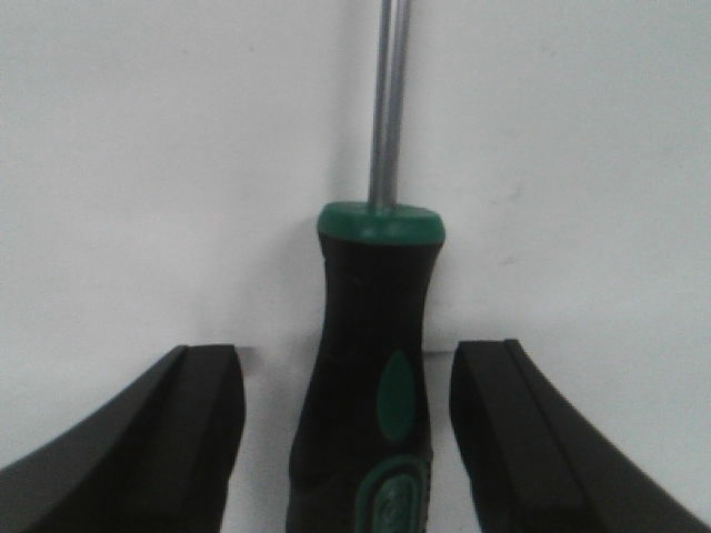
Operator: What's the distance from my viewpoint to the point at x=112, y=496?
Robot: 2.8 inches
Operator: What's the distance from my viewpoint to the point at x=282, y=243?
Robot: 4.7 inches
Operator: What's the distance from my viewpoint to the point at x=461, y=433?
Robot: 4.1 inches
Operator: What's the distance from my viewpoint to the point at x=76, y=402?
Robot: 4.8 inches
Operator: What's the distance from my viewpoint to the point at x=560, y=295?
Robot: 4.9 inches
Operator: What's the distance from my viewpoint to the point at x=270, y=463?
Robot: 5.0 inches
